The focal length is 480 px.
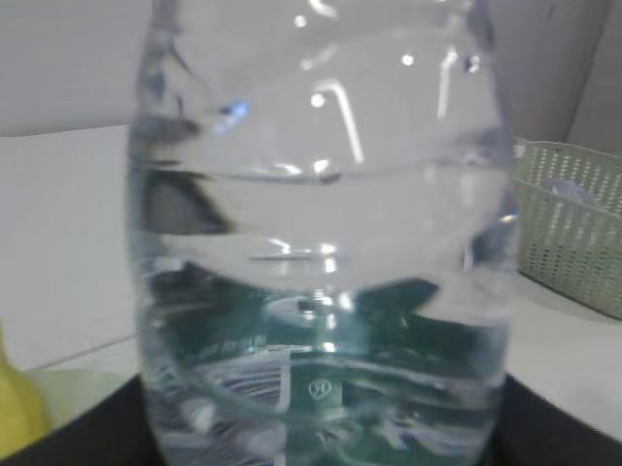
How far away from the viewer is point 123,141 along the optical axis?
0.780 metres

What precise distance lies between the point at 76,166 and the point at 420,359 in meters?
0.672

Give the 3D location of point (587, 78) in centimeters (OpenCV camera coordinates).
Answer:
(90.1, -45.5, 157.8)

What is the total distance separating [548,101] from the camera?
1533 millimetres

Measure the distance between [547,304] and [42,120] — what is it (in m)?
0.810

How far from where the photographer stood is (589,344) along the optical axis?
0.378m

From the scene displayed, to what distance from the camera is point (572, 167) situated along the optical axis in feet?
1.745

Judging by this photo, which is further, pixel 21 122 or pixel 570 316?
pixel 21 122

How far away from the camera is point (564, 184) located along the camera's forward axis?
45.3 cm

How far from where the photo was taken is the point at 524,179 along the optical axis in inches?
21.35

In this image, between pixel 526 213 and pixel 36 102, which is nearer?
pixel 526 213

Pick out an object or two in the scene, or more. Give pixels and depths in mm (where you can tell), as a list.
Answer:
- water bottle (321, 243)
- basket (573, 233): 401 mm

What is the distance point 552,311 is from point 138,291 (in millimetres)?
357

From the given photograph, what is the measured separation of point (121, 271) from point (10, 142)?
45.8 centimetres

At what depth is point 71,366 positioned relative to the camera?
0.334 meters

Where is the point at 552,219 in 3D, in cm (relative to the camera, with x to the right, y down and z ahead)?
(20.6, 0.2, 41.3)

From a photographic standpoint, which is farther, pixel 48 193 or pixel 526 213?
pixel 48 193

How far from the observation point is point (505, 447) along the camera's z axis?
65 mm
